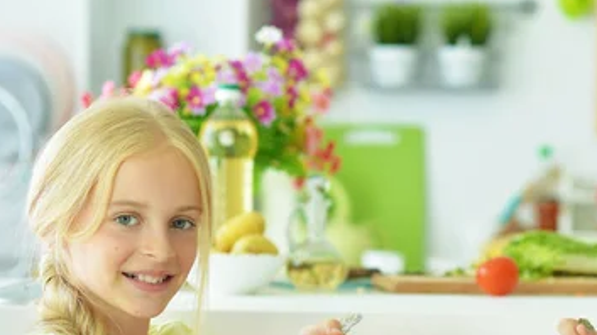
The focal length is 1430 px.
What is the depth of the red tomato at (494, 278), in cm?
227.0
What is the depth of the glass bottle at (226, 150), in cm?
240.2
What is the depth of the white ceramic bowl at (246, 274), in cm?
218.9
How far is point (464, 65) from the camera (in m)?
4.89
